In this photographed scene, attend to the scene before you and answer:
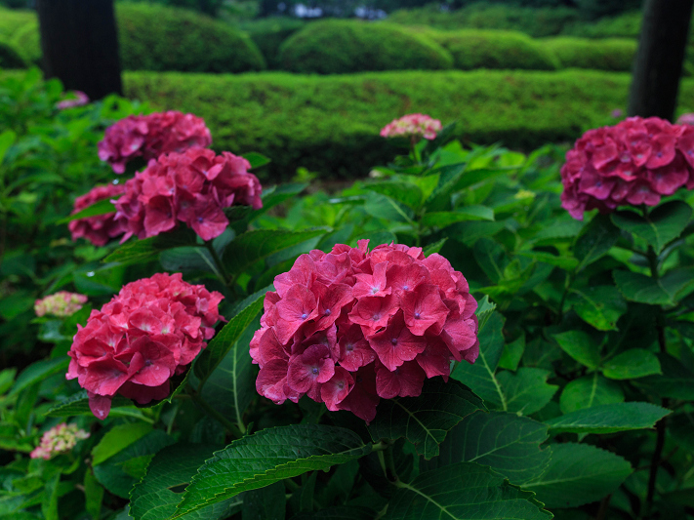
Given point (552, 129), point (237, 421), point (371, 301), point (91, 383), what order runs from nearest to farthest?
point (371, 301) < point (91, 383) < point (237, 421) < point (552, 129)

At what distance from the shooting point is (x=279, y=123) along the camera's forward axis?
8.52m

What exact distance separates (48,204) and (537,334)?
2.99m

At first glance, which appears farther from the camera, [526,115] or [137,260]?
[526,115]

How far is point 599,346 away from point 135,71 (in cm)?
1033

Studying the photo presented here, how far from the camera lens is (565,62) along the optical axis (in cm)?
1445

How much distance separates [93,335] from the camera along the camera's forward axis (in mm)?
795

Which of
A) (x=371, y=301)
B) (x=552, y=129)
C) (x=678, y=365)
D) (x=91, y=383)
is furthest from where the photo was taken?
(x=552, y=129)

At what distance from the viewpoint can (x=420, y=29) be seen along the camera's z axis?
15.4 meters

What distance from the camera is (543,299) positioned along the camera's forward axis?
4.47 ft

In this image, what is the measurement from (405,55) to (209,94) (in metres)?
5.83

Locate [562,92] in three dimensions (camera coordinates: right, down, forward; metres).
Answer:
(5.19, -4.04, 11.56)

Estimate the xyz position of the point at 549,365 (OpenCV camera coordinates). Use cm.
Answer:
(53, 28, 126)

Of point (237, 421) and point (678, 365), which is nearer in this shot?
point (237, 421)

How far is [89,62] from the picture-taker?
4.45m

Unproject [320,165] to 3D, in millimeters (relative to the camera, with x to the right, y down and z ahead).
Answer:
(-467, -1677, 8481)

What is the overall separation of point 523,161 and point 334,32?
1088 centimetres

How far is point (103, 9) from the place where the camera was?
4464 millimetres

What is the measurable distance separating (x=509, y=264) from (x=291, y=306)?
734 mm

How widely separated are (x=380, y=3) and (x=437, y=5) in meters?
6.66

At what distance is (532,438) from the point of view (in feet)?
2.60

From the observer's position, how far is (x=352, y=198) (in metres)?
1.54

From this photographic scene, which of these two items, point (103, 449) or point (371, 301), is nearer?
point (371, 301)
